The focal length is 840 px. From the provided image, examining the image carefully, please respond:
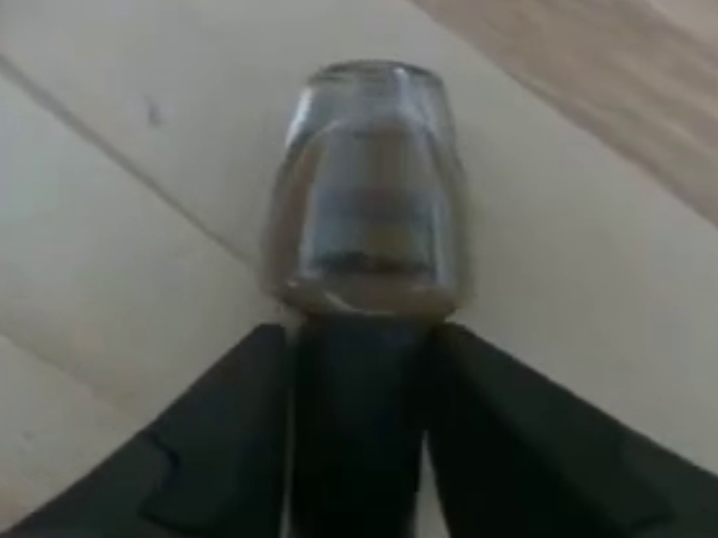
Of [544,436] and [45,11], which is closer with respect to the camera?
[544,436]

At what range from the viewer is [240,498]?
0.07 m

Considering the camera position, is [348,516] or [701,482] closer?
[701,482]

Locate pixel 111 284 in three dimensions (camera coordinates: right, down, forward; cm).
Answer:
(-3.3, 0.2, 10.9)

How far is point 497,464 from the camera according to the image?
8.2cm

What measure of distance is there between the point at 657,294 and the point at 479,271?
2.4 centimetres

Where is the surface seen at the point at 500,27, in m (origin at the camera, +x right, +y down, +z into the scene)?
(0.020, -0.034, 0.117)

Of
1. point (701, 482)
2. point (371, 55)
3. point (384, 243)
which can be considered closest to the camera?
point (701, 482)

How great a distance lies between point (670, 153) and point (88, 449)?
8.8 cm

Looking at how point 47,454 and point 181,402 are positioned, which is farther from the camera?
point 47,454

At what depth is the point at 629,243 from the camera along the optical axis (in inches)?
4.60

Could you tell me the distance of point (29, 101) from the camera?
0.358 feet

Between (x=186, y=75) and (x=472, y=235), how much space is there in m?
0.04

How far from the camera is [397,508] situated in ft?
0.32

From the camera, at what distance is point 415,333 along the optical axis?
96 mm

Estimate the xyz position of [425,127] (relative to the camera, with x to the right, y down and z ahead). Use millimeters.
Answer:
(8, -17, 98)

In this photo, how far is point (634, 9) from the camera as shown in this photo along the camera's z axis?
119 mm

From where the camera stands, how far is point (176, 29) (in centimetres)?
11.2

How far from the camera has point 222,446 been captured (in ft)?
0.23

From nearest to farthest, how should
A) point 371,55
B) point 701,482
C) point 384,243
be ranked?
point 701,482, point 384,243, point 371,55

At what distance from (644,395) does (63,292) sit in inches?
3.08

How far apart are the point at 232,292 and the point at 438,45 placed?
0.04m
